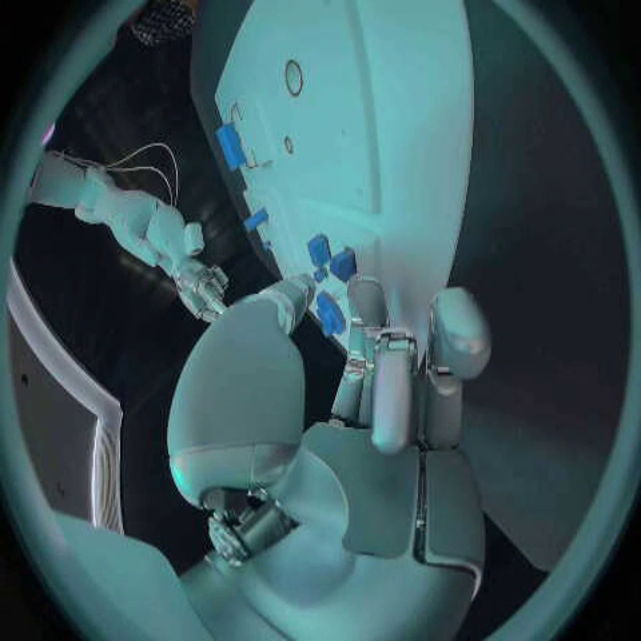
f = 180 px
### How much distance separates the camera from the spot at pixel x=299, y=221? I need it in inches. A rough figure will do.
Estimated at 8 in.

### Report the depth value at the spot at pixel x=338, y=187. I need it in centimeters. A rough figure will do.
Roughly 12 cm.

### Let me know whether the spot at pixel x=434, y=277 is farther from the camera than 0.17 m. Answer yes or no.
No

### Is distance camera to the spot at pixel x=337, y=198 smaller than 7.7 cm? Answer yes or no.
No

